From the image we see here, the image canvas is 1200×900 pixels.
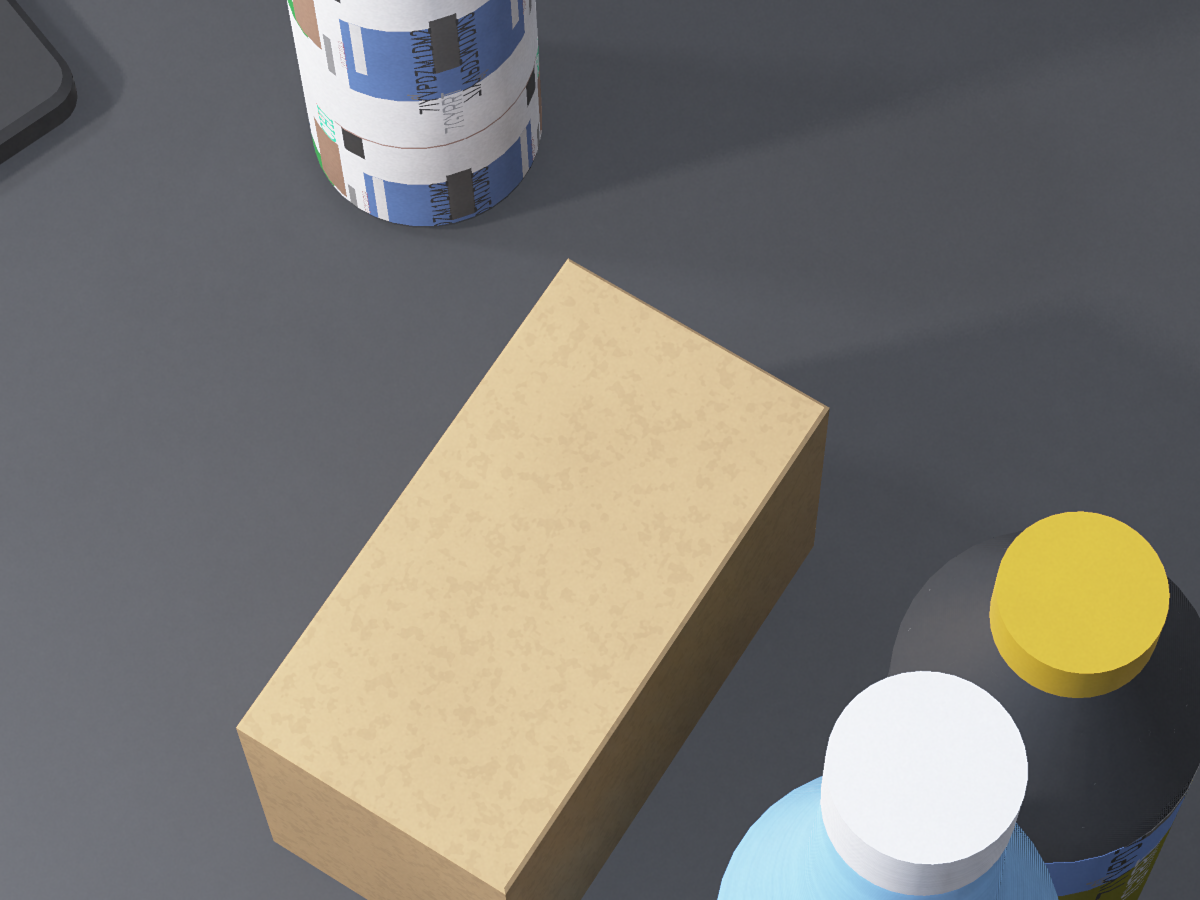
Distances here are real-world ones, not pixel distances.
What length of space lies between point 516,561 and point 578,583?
0.01 meters

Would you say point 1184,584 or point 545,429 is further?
point 1184,584

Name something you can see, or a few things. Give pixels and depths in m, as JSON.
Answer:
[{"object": "box", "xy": [541, 610], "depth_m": 0.713}]

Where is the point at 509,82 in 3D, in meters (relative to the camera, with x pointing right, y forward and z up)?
(-0.020, 0.786, 0.079)

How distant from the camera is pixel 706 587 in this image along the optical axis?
2.346ft

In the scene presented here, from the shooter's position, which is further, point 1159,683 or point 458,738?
point 458,738

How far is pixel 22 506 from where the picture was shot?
2.649ft

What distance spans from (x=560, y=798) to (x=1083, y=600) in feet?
0.40

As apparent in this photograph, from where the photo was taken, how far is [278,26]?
0.85 meters

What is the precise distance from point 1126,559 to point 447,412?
0.22m

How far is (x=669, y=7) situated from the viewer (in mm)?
854

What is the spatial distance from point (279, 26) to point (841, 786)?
36.5cm

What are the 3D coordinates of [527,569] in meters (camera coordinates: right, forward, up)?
(-0.014, 0.717, -0.024)

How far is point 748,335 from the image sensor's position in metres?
0.82

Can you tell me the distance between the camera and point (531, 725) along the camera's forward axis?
704mm

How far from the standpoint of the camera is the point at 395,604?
714mm

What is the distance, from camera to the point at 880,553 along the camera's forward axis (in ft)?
2.63
